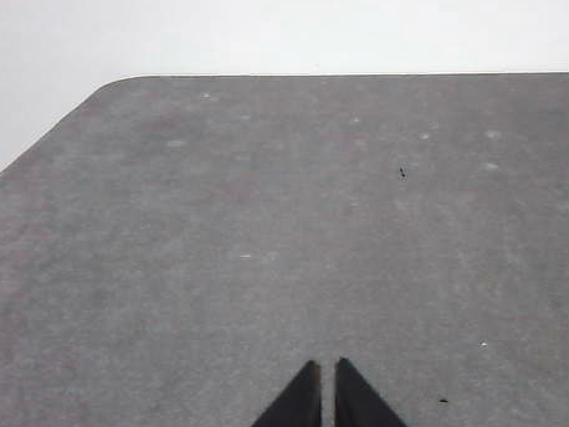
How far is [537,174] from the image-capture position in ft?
1.479

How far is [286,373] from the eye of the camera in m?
0.279

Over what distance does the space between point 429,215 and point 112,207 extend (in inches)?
9.35

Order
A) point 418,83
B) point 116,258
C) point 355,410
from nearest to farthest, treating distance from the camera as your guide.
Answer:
point 355,410
point 116,258
point 418,83

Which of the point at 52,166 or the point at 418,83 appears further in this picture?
the point at 418,83

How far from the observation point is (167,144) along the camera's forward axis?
21.36 inches

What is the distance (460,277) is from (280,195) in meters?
0.162

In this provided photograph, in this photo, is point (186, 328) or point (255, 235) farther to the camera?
point (255, 235)

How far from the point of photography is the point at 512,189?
43.2 centimetres

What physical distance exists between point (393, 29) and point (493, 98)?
0.494ft

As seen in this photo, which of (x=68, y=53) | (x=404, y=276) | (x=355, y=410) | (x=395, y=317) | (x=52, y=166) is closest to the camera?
(x=355, y=410)

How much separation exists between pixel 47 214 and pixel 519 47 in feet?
1.810

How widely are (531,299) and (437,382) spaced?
0.295ft

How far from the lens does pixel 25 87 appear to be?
0.741 metres

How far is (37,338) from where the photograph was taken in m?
0.315

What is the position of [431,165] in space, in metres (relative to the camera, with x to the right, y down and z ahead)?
(0.125, -0.041, 0.475)

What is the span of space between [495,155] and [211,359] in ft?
1.053

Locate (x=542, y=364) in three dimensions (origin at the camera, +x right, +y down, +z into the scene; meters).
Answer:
(0.129, 0.076, 0.272)

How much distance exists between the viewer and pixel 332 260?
363 millimetres

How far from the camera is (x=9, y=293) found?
1.158 feet

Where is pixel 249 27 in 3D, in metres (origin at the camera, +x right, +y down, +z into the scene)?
(-0.041, -0.220, 0.687)

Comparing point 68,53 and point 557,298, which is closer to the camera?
point 557,298

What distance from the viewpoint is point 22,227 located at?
0.421m
